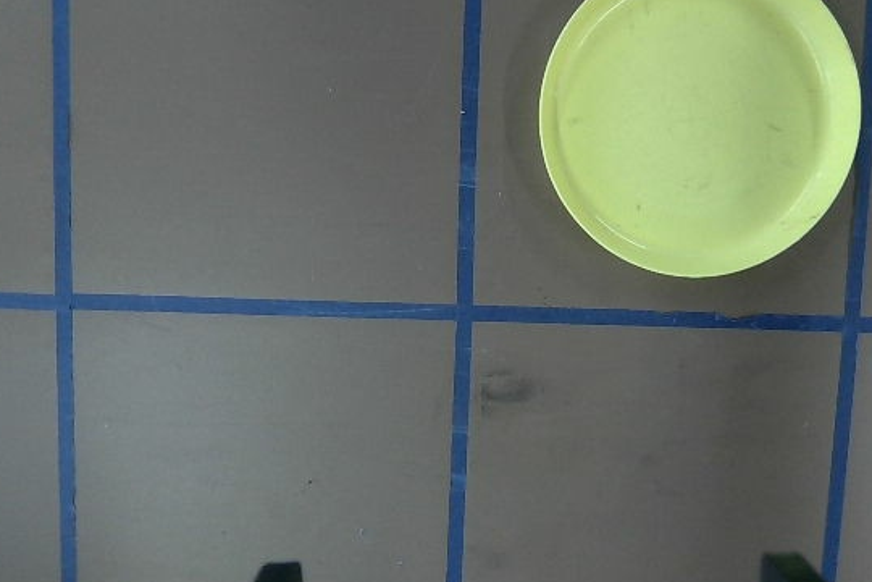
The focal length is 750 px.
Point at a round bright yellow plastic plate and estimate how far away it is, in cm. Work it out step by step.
Location: (701, 102)
Edges: (540, 112), (859, 112)
Size in the image = 859 - 540 = 319 px
Actual size: about 18.3 cm
Depth = focal length * actual size / size in the image = 750 * 18.3 / 319 = 43.0 cm
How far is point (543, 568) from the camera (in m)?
0.472
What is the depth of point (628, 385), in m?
0.460
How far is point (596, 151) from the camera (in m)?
0.440
